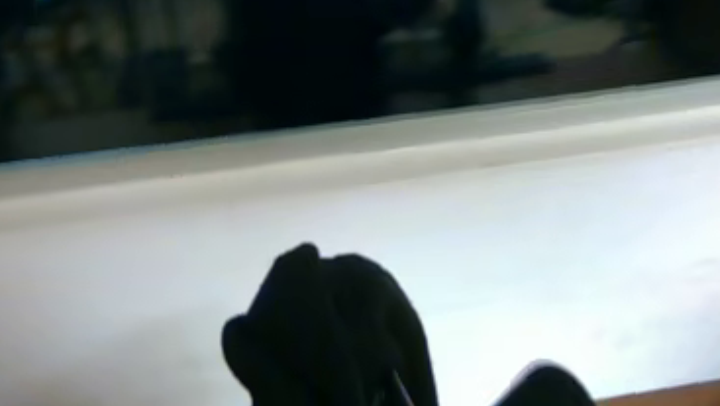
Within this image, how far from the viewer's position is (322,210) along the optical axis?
21.38 inches

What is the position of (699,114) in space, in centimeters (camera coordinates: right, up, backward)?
(29.2, 7.6, -54.5)

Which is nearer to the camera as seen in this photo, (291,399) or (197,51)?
(291,399)

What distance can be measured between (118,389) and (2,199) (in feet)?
0.775

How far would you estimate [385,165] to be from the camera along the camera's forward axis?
0.528 meters

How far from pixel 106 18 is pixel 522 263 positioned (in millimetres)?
427

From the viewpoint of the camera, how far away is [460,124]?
0.544m

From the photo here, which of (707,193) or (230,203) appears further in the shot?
(707,193)

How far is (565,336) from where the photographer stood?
0.693m

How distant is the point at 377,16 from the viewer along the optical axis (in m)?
0.513

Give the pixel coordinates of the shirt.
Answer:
(322, 344)

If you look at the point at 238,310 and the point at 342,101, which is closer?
the point at 342,101

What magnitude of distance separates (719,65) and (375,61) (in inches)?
12.67

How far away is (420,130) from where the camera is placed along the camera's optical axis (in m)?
0.540

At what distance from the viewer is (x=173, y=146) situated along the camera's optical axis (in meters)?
0.534

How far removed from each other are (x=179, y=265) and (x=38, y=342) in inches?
6.18

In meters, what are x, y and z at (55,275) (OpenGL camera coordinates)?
(-0.259, -0.061, -0.542)

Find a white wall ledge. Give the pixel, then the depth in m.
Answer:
[611, 246], 0.621 m

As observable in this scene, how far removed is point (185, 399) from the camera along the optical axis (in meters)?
0.658
